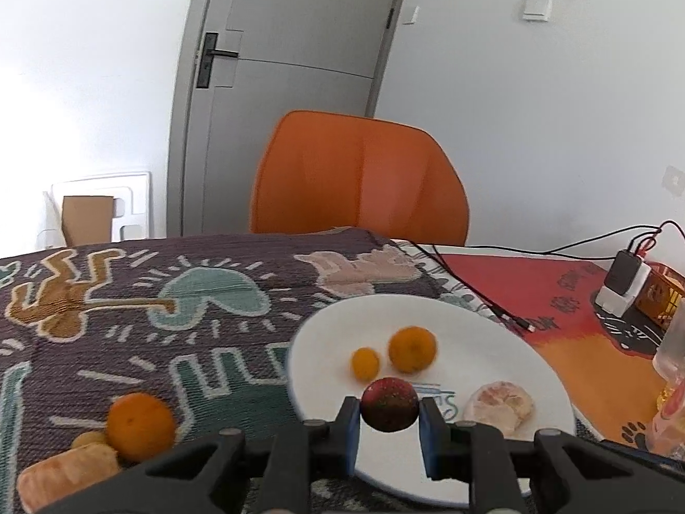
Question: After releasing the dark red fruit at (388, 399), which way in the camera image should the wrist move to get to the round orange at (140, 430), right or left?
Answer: left

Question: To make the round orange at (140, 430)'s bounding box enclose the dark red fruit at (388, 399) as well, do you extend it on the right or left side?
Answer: right

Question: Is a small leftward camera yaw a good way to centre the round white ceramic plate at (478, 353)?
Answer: no

